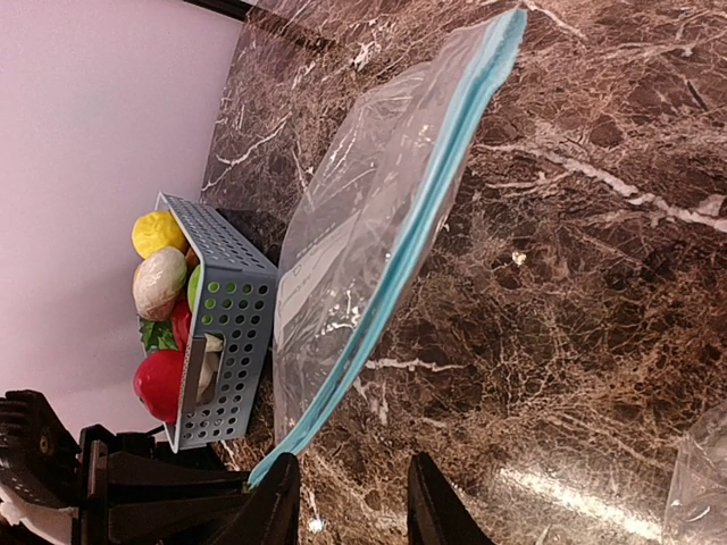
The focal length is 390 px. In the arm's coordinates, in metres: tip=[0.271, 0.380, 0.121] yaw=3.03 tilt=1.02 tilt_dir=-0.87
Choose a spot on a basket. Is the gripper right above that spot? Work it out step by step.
Basket: at (233, 309)
Spot straight below the gripper: (532, 409)
Error right in the image ≈ -0.230 m
Error up in the image ≈ 0.063 m
Image right, in the arm's axes = (cos(yaw), sin(yaw)) = (cos(3.03), sin(3.03)) = (-0.994, 0.111)
Image up, in the arm's axes = (-sin(yaw), cos(yaw)) = (-0.111, -0.994)
Move = error right * image right + error up * image up = -0.230 * (-0.994, 0.111) + 0.063 * (-0.111, -0.994) = (0.222, -0.088) m
Target = tip + move = (0.271, 0.380) + (0.222, -0.088) = (0.493, 0.292) m
Distance to move = sqrt(0.222^2 + (-0.088)^2) = 0.239 m
Lined up (within 0.02 m)? 0.239 >= 0.02, so no
